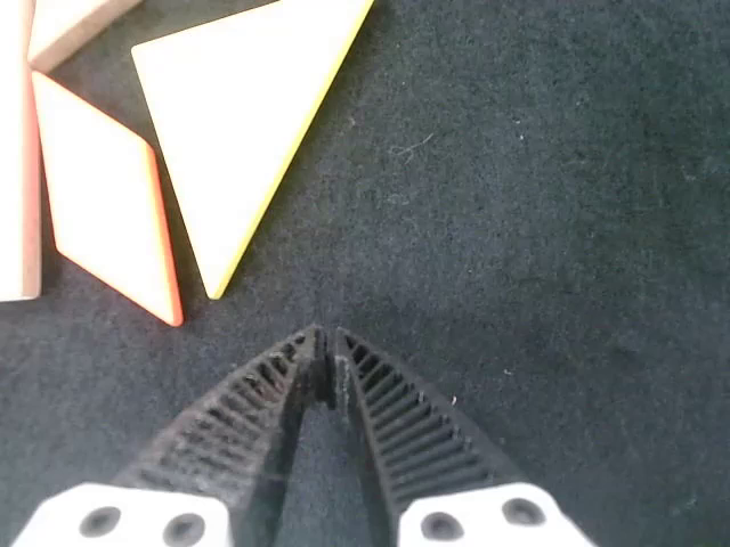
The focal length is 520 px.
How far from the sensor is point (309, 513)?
0.14 meters

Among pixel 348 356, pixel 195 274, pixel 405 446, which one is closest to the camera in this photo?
pixel 405 446

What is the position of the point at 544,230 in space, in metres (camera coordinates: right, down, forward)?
(0.053, -0.010, 0.147)

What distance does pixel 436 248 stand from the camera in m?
0.15

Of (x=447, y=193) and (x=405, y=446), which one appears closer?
(x=405, y=446)

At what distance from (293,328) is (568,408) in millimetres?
79

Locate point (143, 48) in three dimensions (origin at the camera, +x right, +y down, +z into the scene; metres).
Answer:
(-0.057, -0.058, 0.138)

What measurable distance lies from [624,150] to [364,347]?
0.312 feet

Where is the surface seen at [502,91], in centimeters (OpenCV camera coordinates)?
(4.1, -5.0, 14.9)

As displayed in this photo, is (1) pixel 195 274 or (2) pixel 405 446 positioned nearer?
(2) pixel 405 446

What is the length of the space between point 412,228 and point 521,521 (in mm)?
85

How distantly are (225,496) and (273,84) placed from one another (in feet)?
0.33

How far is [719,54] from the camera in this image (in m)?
0.15

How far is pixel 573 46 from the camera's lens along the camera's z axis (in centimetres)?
15.1

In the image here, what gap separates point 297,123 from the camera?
138 millimetres

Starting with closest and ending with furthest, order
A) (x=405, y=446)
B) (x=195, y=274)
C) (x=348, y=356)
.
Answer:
(x=405, y=446), (x=348, y=356), (x=195, y=274)

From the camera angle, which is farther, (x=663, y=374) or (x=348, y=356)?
(x=663, y=374)

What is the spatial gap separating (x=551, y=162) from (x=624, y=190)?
0.073 ft

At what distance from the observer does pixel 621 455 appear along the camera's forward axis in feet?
0.47

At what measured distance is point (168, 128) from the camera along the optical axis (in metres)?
0.13

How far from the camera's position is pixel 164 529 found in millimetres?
73

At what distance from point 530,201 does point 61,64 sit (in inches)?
5.30

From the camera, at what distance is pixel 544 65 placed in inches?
5.90
